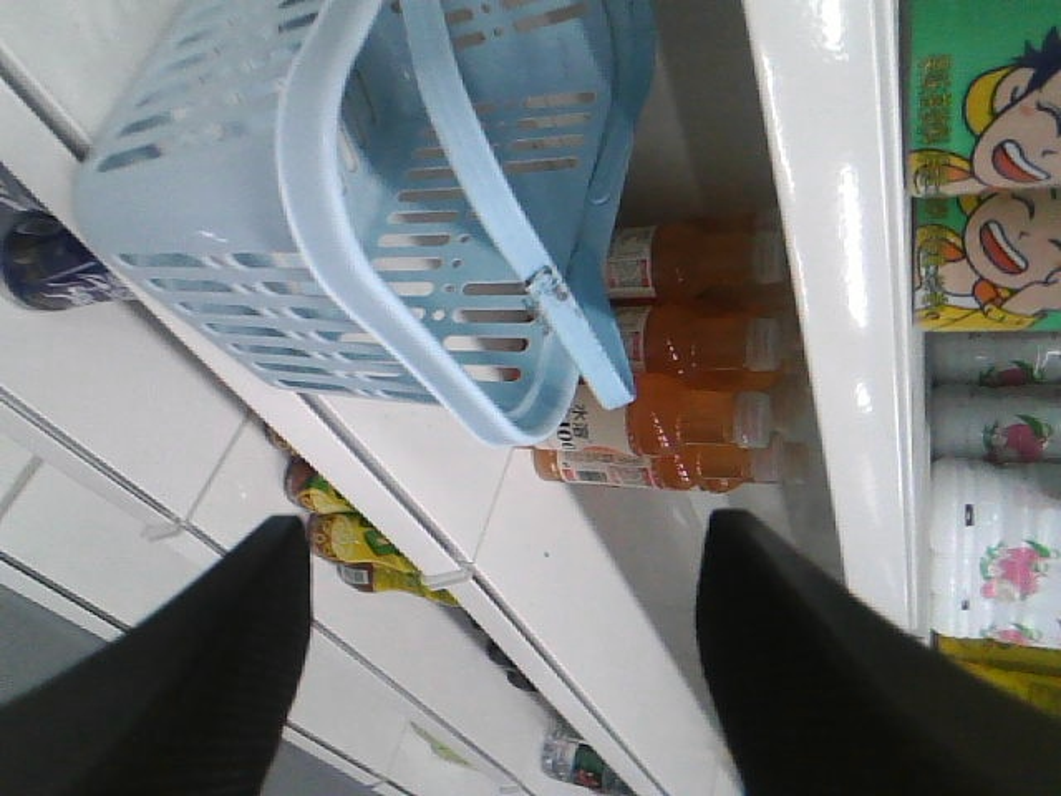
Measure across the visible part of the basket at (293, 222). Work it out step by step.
Real size ≈ 24.8 cm
Opposite edges: (80, 222), (612, 222)
Size in pixels = 612 - 80 = 532 px
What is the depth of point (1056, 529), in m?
0.494
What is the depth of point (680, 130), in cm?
66.2
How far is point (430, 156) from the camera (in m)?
0.481
